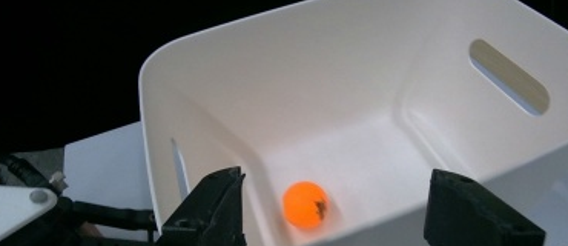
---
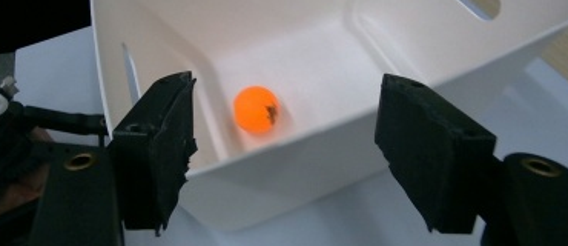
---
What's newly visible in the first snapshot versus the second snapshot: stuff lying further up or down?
up
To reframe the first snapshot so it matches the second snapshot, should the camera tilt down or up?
down
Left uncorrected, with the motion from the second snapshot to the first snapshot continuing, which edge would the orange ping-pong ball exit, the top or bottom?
bottom
